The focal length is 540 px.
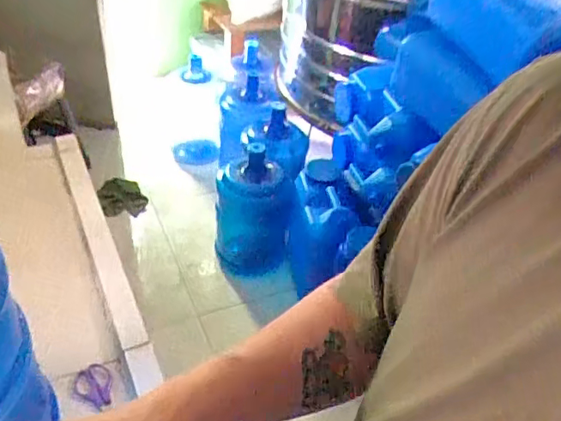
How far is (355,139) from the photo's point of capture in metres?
1.600

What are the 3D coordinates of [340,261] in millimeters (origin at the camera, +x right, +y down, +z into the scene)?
(223, 187, 1995)

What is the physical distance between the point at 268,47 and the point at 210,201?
78.7cm

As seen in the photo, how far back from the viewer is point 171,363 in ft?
6.795

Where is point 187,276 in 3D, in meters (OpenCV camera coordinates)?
(-0.336, 0.238, 1.936)

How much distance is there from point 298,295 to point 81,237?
130.8 cm

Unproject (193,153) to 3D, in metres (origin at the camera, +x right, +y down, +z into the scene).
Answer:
(-0.416, -0.271, 2.571)

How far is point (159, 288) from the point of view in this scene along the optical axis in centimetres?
193.8

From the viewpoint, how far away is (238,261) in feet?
6.461

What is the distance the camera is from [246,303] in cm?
205.1

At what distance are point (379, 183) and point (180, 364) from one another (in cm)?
103.4

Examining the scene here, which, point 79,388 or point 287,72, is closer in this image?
point 79,388

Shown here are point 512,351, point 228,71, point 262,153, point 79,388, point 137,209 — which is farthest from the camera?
point 228,71

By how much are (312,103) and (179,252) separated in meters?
0.772

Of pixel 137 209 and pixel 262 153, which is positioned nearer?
pixel 262 153

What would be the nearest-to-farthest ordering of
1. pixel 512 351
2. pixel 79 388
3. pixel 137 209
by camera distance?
pixel 512 351, pixel 79 388, pixel 137 209

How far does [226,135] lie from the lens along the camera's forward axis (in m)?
2.375

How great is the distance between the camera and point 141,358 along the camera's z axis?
86.2 centimetres

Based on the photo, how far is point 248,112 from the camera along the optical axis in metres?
2.355

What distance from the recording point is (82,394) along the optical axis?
82.3 centimetres

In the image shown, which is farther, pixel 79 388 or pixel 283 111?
pixel 283 111

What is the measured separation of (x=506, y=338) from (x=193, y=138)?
2638mm
